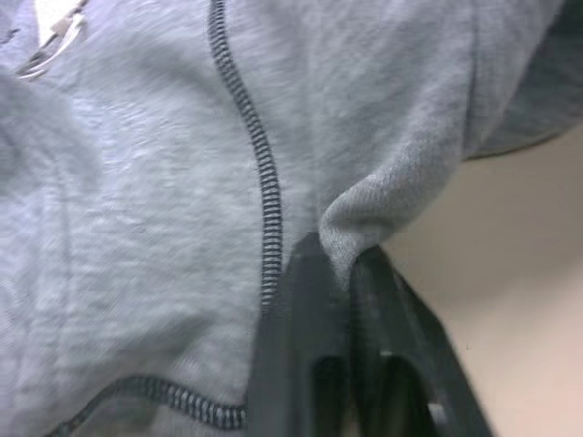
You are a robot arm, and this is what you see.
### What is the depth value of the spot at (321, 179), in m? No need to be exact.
about 0.09 meters

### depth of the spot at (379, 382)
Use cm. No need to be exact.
about 6 centimeters

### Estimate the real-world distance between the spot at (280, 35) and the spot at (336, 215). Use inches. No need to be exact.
about 2 inches

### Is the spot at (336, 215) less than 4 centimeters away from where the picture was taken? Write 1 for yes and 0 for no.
0

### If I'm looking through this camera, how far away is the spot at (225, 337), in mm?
about 78 millimeters

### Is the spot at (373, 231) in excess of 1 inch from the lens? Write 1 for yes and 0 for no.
1

